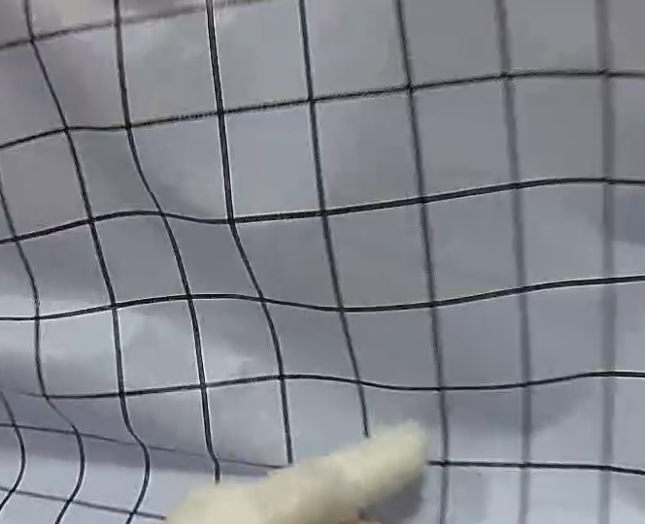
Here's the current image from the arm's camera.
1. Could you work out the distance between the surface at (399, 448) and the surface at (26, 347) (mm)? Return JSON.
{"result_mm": 155}
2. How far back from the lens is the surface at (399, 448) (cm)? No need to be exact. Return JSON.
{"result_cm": 27}
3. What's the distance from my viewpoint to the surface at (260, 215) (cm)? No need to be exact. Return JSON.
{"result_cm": 24}
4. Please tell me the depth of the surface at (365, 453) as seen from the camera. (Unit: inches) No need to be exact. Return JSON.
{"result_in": 11}
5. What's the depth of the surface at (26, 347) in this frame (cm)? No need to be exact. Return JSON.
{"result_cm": 27}
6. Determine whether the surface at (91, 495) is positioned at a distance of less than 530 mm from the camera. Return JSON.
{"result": true}
